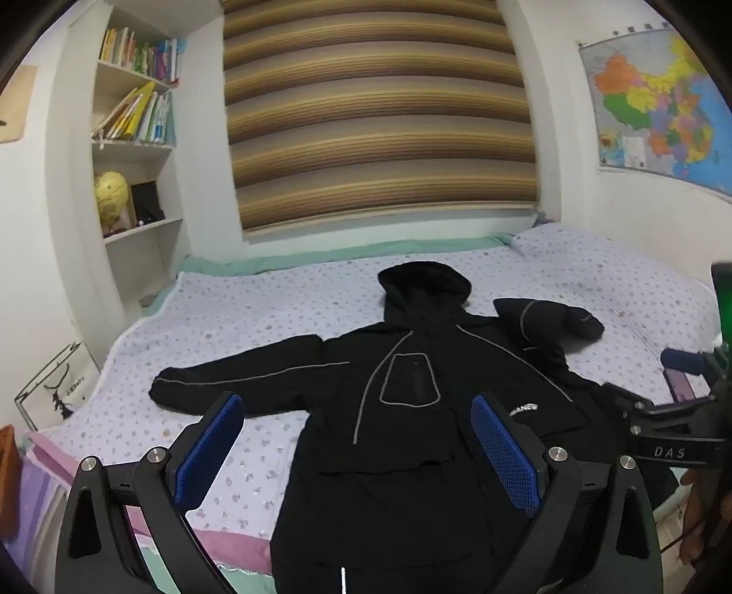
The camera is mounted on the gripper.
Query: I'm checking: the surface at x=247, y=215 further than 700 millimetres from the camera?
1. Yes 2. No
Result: 1
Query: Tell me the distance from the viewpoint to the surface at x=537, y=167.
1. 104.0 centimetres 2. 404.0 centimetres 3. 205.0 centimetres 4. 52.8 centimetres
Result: 1
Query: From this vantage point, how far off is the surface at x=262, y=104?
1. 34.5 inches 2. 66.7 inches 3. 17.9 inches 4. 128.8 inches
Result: 1
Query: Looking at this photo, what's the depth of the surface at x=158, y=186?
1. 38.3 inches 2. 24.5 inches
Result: 1
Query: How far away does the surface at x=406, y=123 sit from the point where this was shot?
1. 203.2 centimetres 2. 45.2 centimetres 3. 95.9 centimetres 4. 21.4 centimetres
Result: 3
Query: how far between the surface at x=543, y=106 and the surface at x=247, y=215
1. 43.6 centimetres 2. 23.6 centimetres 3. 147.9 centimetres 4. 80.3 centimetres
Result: 3
